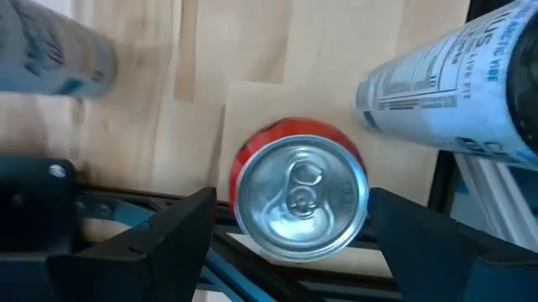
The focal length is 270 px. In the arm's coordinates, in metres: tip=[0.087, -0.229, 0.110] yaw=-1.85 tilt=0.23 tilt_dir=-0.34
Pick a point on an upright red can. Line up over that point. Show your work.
Upright red can: pixel (299, 197)
Spot straight below the gripper: (293, 194)
Gap right in the picture ≈ 0.002 m
Gap up in the picture ≈ -0.001 m
Picture right, in the arm's axes = (cos(yaw), sin(yaw)) = (cos(-1.85), sin(-1.85)) = (-0.276, -0.961)
Picture up, in the arm's axes = (-sin(yaw), cos(yaw)) = (0.961, -0.276)
Move = gap right × picture right + gap up × picture up = 0.002 × (-0.276, -0.961) + (-0.001) × (0.961, -0.276) = (-0.002, -0.002) m
New position = tip + move = (0.087, -0.229) + (-0.002, -0.002) = (0.085, -0.231) m
Length of the move = √((-0.002)² + (-0.002)²) = 0.003 m
Lined up already (within 0.02 m)? 0.003 < 0.02, so yes
